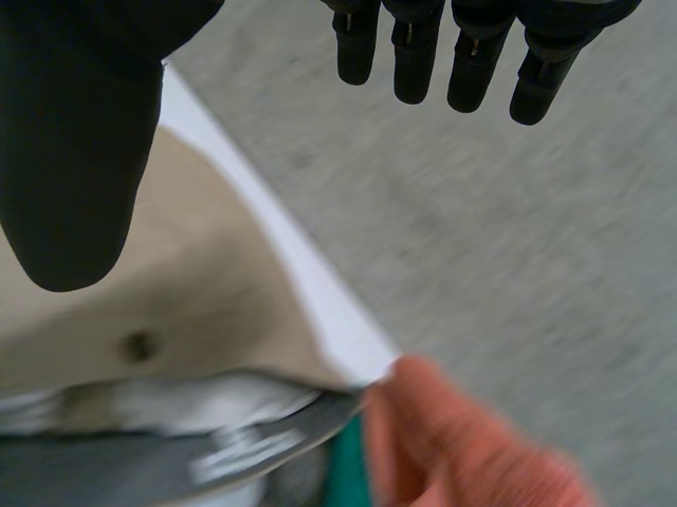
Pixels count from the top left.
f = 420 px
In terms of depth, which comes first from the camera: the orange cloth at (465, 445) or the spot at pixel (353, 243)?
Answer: For the orange cloth at (465, 445) versus the spot at pixel (353, 243), closer to the camera is the orange cloth at (465, 445).
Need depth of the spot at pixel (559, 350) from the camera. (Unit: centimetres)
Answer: Seen from the camera, the spot at pixel (559, 350) lies at a depth of 58.9 centimeters.
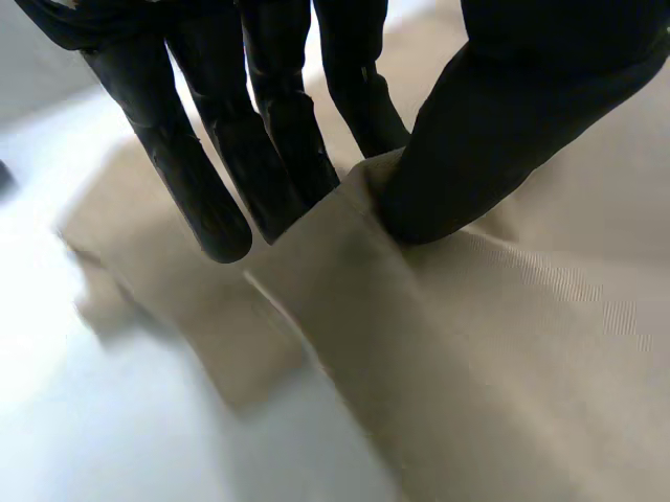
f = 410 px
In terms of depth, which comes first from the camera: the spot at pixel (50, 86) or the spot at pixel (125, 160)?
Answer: For the spot at pixel (50, 86) versus the spot at pixel (125, 160), closer to the camera is the spot at pixel (125, 160).
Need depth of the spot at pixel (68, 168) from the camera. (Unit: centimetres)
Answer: Seen from the camera, the spot at pixel (68, 168) lies at a depth of 38.0 centimeters.
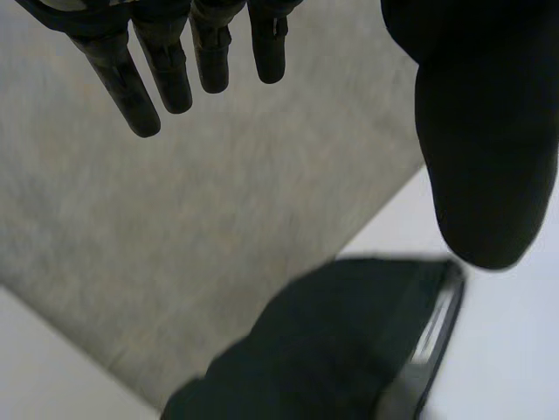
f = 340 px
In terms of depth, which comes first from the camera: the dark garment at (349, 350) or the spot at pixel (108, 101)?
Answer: For the dark garment at (349, 350) versus the spot at pixel (108, 101), closer to the camera is the dark garment at (349, 350).
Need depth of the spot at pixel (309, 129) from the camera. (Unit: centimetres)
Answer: Seen from the camera, the spot at pixel (309, 129) lies at a depth of 56.7 centimeters.
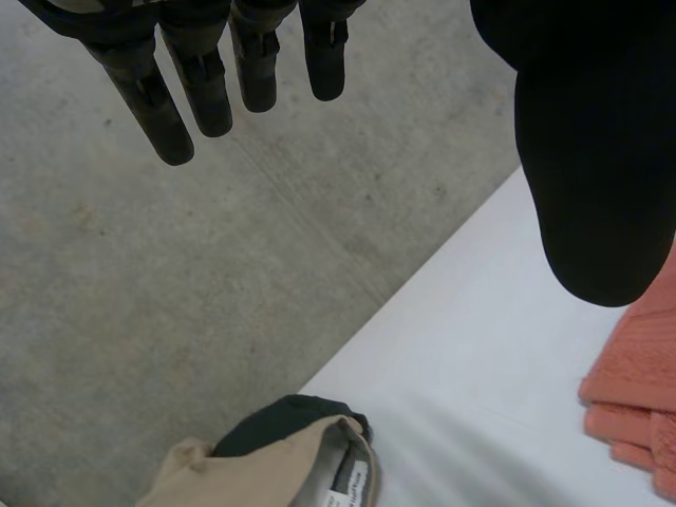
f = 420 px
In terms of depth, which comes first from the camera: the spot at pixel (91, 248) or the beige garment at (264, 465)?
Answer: For the spot at pixel (91, 248) versus the beige garment at (264, 465), closer to the camera is the beige garment at (264, 465).
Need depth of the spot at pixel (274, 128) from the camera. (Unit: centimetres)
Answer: Seen from the camera, the spot at pixel (274, 128) lies at a depth of 66.0 centimeters.
